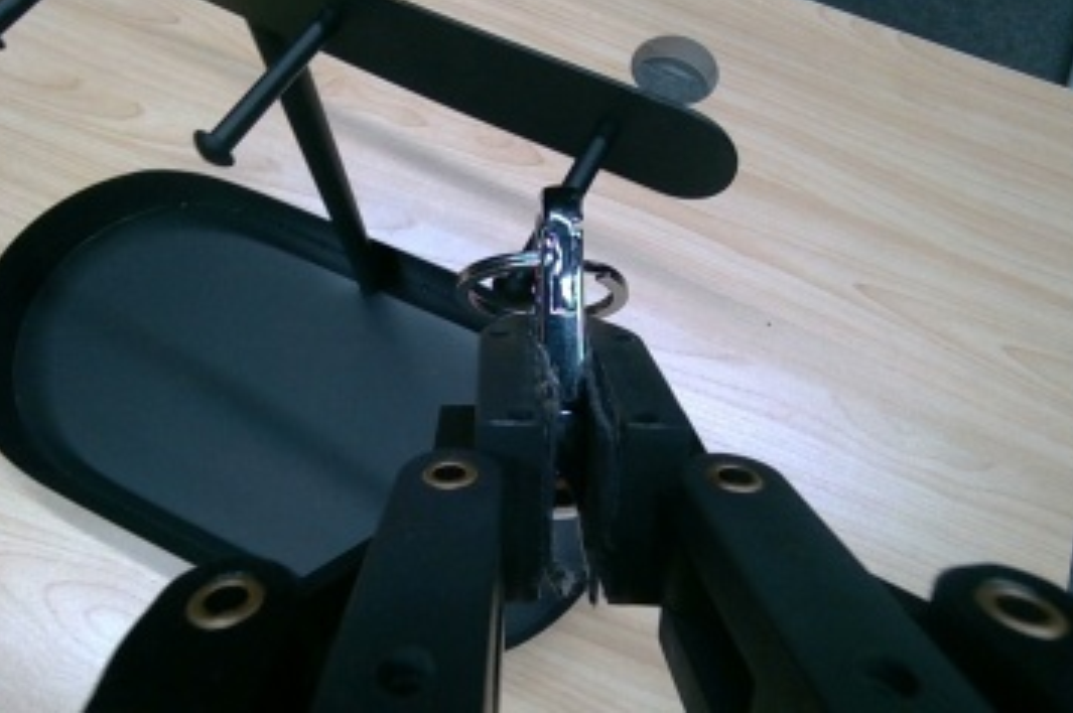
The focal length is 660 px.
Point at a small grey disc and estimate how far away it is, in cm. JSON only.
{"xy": [675, 64], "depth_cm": 37.0}
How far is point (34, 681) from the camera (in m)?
0.267
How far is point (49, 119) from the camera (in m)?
0.357
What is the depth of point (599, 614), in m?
0.277
